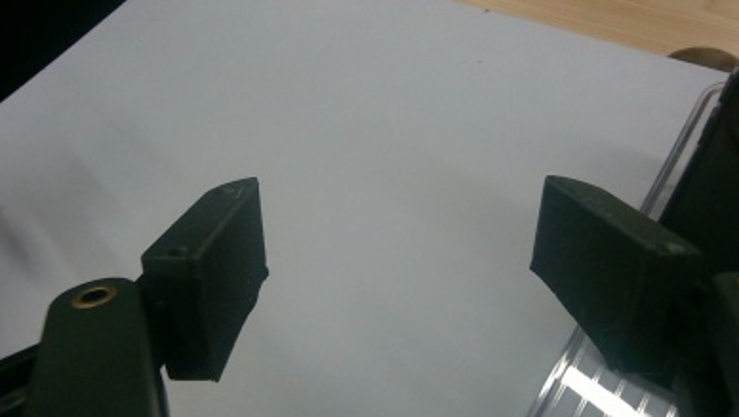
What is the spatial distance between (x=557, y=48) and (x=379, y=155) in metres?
0.146

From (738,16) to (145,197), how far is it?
1.487ft

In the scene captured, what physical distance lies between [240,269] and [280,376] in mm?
162

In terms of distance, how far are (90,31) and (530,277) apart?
56.1cm

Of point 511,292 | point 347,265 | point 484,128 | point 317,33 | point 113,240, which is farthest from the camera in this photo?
point 317,33

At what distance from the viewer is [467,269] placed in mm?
228

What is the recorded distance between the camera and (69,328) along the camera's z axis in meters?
0.062

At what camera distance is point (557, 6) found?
1.114ft

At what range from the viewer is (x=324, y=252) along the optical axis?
0.258m

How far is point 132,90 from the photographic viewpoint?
16.02 inches

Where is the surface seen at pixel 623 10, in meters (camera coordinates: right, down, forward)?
(0.196, -0.153, 0.319)

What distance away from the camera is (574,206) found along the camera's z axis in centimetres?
9.0

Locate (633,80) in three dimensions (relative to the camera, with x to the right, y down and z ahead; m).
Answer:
(0.167, -0.081, 0.261)

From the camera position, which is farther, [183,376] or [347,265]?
[347,265]

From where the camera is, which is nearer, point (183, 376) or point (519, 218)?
point (183, 376)

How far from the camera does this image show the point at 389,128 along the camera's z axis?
0.294 m

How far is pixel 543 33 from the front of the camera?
0.986 feet

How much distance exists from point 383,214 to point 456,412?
0.119 metres

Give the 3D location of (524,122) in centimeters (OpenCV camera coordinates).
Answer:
(10.0, -5.5, 26.7)

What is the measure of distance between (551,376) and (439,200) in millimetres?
113

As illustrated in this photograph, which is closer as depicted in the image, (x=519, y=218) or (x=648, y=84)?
(x=519, y=218)

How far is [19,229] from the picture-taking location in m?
0.348

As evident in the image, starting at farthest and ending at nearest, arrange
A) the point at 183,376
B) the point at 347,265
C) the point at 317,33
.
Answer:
the point at 317,33, the point at 347,265, the point at 183,376
